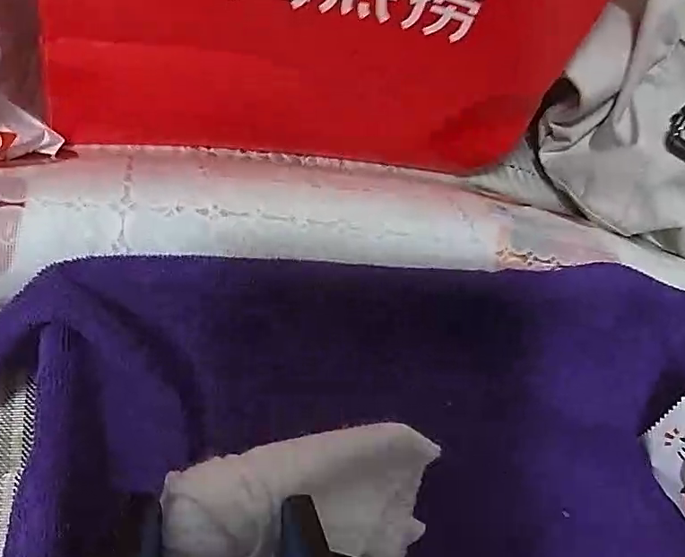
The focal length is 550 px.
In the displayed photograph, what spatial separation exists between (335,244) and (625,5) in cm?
22.4

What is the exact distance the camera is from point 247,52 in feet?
0.64

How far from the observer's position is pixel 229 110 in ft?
0.71

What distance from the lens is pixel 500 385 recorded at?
0.20m

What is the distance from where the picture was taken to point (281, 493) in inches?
4.57

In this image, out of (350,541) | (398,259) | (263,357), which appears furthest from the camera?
(398,259)

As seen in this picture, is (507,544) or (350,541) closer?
(350,541)

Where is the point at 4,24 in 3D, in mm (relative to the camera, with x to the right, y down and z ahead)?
(-122, -107, 170)

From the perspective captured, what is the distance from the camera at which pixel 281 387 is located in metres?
0.16

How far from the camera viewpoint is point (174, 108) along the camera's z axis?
0.21m

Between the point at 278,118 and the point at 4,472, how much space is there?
0.560ft

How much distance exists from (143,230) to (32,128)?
9.6 centimetres

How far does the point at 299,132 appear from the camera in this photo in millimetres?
232

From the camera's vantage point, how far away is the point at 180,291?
0.15 metres

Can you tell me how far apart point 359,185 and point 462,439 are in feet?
0.32

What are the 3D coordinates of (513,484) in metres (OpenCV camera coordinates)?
(0.065, 0.071, 0.185)

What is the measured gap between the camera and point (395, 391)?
18.1 centimetres

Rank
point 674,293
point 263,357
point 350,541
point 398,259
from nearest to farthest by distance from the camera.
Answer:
point 350,541 < point 263,357 < point 398,259 < point 674,293

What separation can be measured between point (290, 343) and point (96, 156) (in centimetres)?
11.9

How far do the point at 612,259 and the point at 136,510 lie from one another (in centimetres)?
21.3

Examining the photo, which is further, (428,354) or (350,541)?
(428,354)

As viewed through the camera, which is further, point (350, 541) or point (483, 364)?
point (483, 364)

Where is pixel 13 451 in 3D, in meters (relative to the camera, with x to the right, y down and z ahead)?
(-0.095, 0.049, 0.134)
